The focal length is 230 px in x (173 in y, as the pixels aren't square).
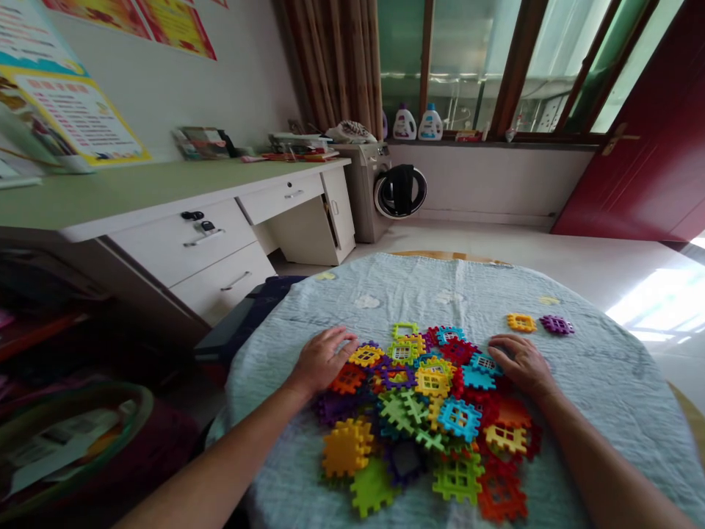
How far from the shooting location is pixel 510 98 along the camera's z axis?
1.352m

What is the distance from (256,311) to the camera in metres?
0.620

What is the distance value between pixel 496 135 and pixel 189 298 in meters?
2.255

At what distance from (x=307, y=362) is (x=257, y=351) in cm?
15.5

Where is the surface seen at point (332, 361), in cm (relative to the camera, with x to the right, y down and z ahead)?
(-2.5, 19.6, 37.3)

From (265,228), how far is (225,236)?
0.761m

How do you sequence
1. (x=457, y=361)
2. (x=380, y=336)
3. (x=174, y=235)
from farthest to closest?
1. (x=174, y=235)
2. (x=380, y=336)
3. (x=457, y=361)

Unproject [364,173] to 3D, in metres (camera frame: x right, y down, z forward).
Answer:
(0.079, -0.754, 1.423)

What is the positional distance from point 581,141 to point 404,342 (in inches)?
86.67

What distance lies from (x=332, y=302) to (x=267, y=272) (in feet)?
1.474

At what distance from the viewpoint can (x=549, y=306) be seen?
1.556 feet

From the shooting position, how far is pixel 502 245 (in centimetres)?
162.5

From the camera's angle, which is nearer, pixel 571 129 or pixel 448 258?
pixel 448 258

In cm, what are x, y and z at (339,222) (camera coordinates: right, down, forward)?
(-5.9, -31.9, 135.4)

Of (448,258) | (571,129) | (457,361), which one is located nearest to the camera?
(457,361)

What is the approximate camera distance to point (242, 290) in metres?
0.841

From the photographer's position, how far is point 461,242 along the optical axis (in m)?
1.708

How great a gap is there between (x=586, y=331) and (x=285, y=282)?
0.759 m

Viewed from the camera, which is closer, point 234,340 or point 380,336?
point 380,336

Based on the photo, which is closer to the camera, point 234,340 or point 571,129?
point 234,340

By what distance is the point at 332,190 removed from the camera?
123.0cm

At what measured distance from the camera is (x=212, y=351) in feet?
1.778

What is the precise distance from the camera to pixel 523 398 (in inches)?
11.84
